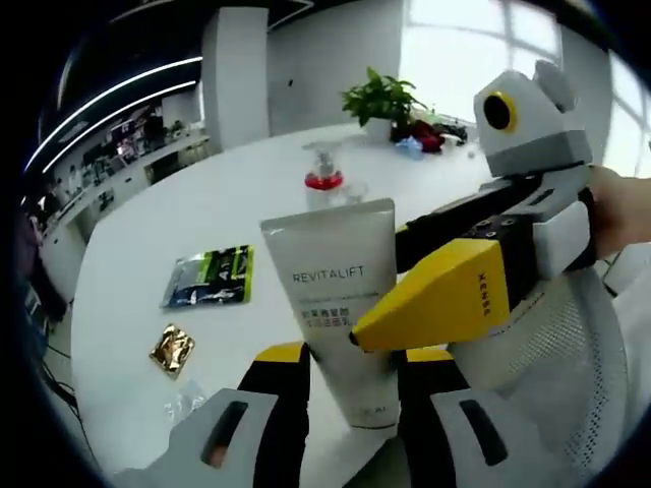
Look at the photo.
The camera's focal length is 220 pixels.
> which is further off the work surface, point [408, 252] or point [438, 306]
point [438, 306]
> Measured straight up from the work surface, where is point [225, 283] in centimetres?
0.0 centimeters
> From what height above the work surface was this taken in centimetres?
21.9 centimeters
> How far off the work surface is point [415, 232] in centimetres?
14.6 centimeters
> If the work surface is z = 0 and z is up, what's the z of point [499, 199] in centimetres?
17.4 centimeters
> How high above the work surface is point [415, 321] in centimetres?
16.9 centimeters
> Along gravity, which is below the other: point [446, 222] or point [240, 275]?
point [240, 275]
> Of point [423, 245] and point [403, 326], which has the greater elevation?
point [403, 326]
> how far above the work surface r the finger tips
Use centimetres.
9.9 centimeters
